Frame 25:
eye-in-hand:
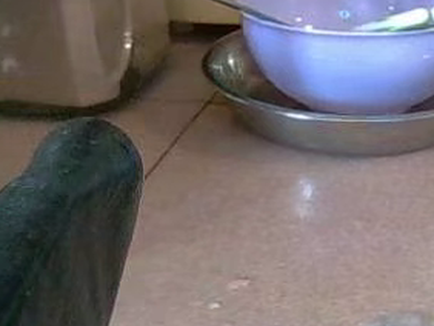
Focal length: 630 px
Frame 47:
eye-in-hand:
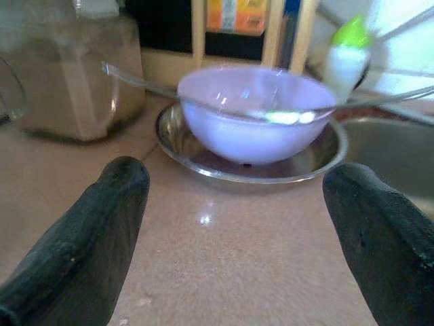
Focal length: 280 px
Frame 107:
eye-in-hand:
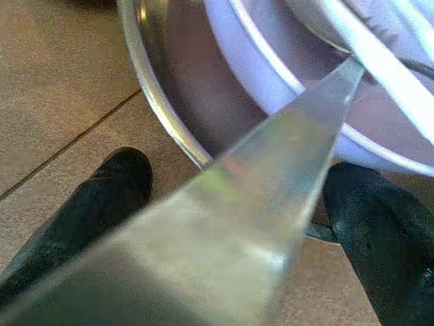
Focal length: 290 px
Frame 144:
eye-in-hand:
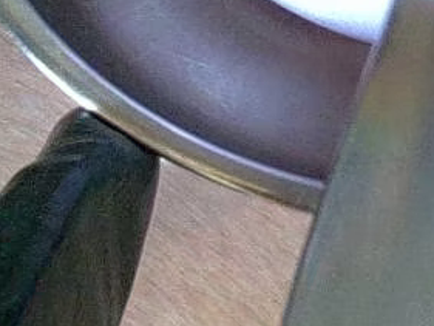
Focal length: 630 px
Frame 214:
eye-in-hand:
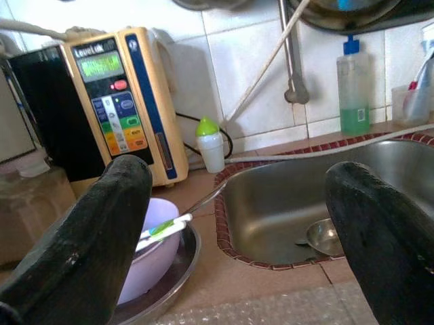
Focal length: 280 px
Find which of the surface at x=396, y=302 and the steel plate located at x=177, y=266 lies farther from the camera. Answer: The steel plate located at x=177, y=266
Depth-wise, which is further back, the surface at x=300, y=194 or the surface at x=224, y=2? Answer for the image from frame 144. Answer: The surface at x=224, y=2
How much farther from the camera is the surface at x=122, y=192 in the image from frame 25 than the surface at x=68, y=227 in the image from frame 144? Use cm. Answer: 2.7 cm
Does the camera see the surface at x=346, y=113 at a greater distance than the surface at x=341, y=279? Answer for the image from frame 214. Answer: Yes
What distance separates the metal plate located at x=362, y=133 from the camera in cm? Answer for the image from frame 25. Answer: 30.0 cm
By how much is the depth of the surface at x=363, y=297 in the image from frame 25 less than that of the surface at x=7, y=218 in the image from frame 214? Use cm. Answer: 13.3 cm
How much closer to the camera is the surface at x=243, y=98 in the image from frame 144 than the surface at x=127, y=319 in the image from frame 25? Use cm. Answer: 10.1 cm
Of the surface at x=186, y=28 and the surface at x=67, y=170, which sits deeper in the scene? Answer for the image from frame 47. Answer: The surface at x=186, y=28
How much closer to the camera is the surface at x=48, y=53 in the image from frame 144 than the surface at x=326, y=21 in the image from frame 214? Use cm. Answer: 45.7 cm
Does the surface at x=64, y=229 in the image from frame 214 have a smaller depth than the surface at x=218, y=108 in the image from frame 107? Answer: Yes
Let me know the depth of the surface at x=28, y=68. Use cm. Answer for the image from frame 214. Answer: 44.0 cm
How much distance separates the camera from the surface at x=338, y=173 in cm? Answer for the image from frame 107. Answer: 9.3 cm
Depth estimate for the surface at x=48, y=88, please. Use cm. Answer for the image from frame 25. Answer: 38.0 cm
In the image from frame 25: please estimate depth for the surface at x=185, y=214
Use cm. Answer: 29.1 cm
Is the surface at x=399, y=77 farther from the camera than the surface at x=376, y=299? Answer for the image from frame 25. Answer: Yes
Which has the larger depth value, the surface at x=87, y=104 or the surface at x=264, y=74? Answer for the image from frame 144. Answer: The surface at x=264, y=74
